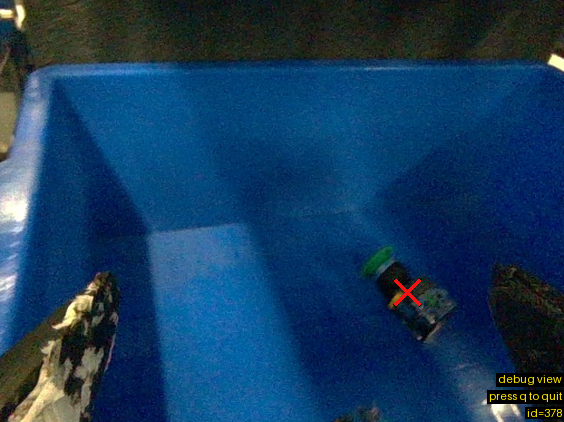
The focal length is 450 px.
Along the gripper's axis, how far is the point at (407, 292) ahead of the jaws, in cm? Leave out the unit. 19.6
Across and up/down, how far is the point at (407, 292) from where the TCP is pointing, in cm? 10.4 to the right, 19.4 down
